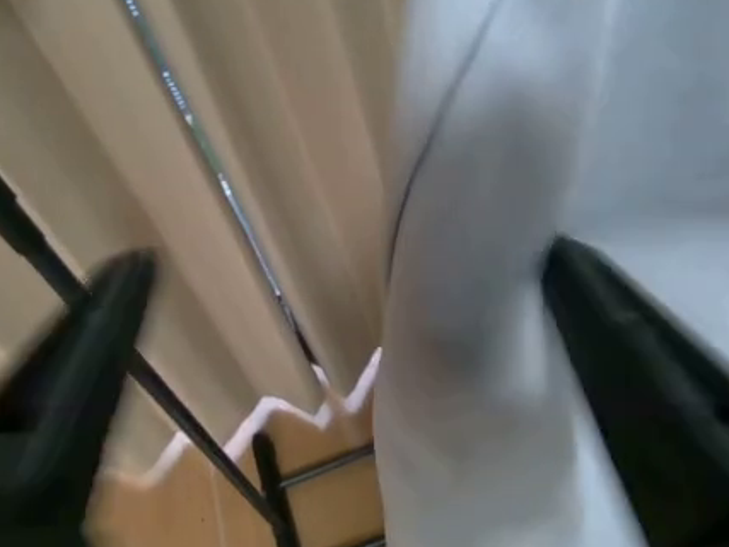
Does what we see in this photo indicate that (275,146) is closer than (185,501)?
Yes

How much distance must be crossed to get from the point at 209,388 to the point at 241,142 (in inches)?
18.39

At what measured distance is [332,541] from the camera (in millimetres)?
942

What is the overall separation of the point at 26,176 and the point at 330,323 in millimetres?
512

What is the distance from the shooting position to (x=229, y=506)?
40.07 inches

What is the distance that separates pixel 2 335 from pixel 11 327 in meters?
0.024

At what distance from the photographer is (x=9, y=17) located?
49.9cm

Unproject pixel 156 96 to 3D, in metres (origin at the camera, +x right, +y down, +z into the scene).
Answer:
(-0.225, -0.191, 0.585)

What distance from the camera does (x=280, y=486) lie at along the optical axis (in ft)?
3.334

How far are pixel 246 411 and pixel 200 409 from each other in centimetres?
9.2

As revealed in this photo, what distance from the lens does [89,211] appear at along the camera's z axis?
659mm

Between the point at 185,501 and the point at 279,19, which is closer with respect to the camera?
the point at 279,19

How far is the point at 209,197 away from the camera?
68.7 centimetres

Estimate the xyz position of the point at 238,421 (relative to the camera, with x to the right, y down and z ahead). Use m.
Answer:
(-0.242, 0.282, 1.040)

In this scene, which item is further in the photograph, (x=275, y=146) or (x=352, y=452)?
(x=352, y=452)

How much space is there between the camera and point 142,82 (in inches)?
22.50

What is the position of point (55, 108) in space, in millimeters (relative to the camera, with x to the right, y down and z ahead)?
(-330, -177, 567)

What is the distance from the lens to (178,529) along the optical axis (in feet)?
3.307

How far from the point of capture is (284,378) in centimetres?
97.6

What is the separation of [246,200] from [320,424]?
20.93 inches

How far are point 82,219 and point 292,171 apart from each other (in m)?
0.272
